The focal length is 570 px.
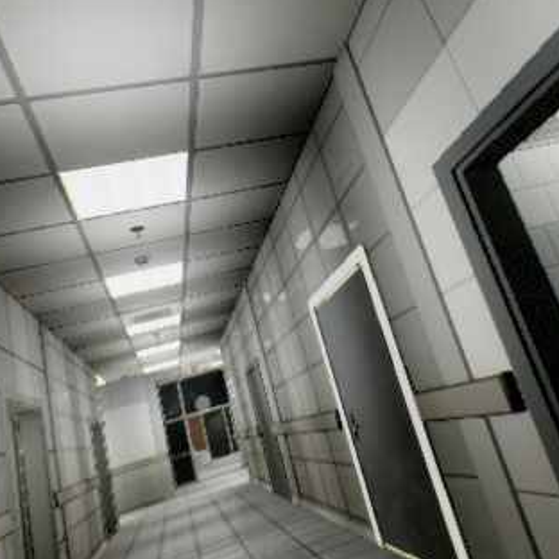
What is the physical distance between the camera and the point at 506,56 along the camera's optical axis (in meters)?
2.16

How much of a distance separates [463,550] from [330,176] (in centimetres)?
261

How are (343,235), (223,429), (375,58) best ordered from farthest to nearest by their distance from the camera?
1. (223,429)
2. (343,235)
3. (375,58)

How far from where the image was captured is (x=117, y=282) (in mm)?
7320

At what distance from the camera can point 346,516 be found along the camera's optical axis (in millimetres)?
6383

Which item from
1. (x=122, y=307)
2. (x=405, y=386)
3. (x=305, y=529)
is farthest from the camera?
(x=122, y=307)

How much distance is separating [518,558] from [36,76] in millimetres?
3533

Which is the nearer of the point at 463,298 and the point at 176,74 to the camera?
the point at 463,298

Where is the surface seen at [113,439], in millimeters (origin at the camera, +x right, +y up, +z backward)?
(-4498, -4195, -16640)

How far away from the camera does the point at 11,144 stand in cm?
364

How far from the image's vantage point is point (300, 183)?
17.2 ft

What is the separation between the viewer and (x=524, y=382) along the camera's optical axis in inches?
103

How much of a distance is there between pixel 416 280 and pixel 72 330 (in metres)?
7.12

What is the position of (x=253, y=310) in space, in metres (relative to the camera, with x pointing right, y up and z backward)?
(-0.39, -0.41, -9.15)

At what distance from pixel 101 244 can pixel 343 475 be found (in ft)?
11.1

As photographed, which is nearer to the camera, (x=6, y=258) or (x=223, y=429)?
(x=6, y=258)

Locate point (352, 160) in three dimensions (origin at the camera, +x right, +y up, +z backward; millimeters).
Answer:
(513, 857, -3934)

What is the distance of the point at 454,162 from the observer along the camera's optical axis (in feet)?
8.76

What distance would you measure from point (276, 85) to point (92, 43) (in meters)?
1.31

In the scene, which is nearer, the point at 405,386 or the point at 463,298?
the point at 463,298

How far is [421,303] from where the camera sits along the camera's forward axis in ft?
11.1

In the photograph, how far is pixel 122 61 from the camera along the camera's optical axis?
3.11 m

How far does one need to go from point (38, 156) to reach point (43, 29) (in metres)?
1.33
